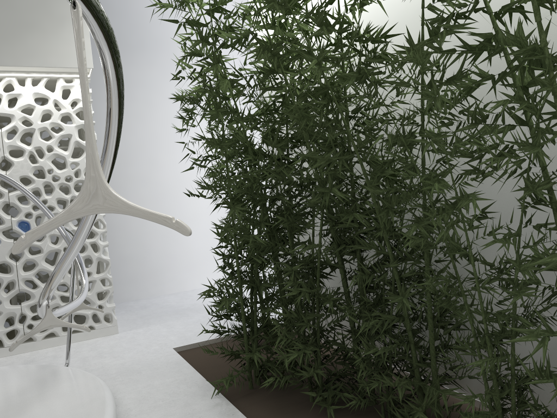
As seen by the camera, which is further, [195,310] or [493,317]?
[195,310]

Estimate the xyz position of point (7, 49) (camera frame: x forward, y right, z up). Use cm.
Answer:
(510, -286, 168)

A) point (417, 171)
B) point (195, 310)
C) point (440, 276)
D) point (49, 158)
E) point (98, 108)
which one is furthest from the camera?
point (98, 108)

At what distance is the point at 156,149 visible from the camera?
27.6 feet

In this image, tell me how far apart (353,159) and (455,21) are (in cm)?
175

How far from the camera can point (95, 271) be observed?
19.0 feet

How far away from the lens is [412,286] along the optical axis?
2611 mm

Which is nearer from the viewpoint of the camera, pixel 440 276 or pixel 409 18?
pixel 440 276

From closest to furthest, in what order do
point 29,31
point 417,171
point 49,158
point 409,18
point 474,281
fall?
point 474,281
point 417,171
point 409,18
point 29,31
point 49,158

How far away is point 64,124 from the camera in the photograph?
18.7ft

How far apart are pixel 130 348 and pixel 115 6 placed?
591cm

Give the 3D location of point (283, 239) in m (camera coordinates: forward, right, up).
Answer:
(3.87, 0.04, -0.24)

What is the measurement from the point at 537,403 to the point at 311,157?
1.64 metres

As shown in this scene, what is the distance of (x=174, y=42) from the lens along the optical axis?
8602 millimetres

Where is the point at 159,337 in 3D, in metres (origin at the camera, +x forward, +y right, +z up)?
(5.46, -1.34, -1.46)

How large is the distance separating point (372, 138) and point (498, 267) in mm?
1026

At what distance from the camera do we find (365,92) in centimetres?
240

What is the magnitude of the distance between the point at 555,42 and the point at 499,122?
49cm

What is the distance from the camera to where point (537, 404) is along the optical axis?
2139 millimetres

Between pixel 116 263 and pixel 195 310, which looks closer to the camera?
pixel 195 310

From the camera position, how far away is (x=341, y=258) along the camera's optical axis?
3235 millimetres

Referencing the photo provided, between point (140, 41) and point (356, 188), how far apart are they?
6.47 metres

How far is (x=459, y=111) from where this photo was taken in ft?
7.96
